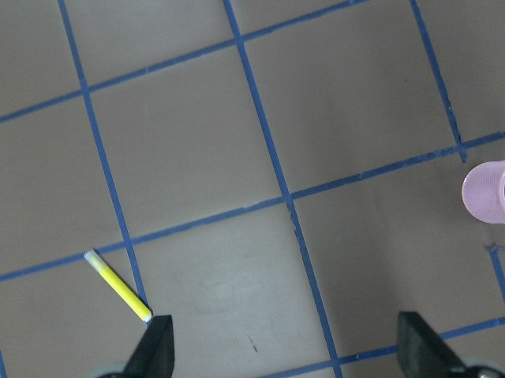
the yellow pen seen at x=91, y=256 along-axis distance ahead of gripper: 36.3cm
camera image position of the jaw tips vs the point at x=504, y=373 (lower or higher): higher
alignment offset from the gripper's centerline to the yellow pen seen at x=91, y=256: left: 24.9cm / down: 7.7cm
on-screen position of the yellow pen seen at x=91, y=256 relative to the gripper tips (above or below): above
